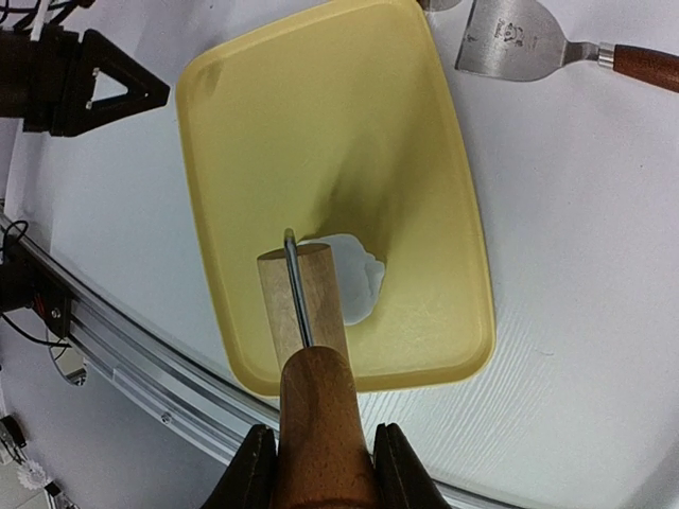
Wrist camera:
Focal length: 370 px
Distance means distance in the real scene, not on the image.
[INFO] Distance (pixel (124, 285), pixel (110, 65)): 9.4 inches.
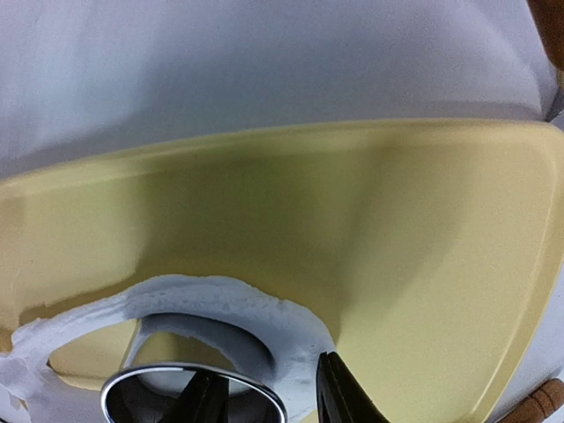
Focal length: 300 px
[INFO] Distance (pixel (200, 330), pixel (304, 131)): 2.7 inches.
